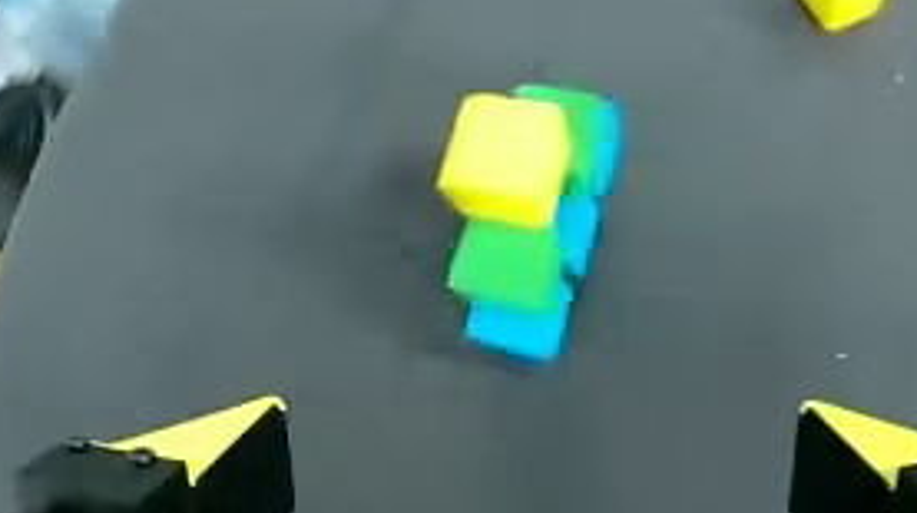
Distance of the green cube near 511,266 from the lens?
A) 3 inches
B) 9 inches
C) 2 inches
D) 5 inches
B
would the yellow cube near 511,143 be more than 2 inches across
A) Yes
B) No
B
